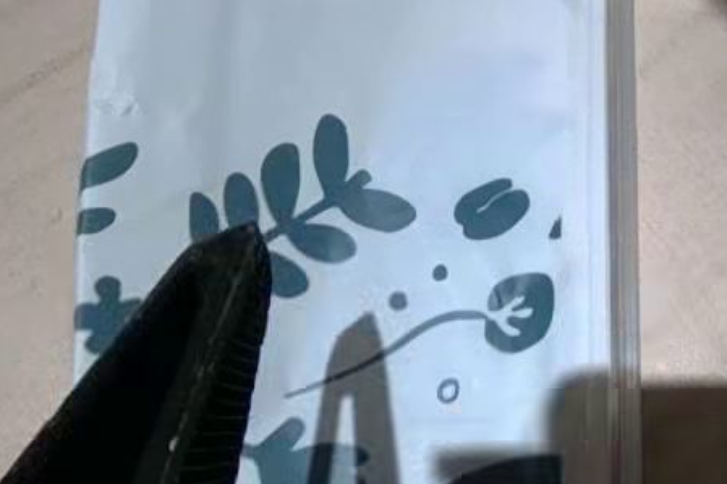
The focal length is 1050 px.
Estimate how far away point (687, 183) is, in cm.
19.2
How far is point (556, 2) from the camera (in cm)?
20.3
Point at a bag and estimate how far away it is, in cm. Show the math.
Pixel: (366, 38)
Endpoints: (78, 205), (635, 205)
Size in the image = 635 − 78 = 557 px
Physical size ≈ 10.9 cm
Depth = focal length × physical size ÷ size in the image = 1050 × 10.9 ÷ 557 = 20.5 cm
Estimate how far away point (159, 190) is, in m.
0.206
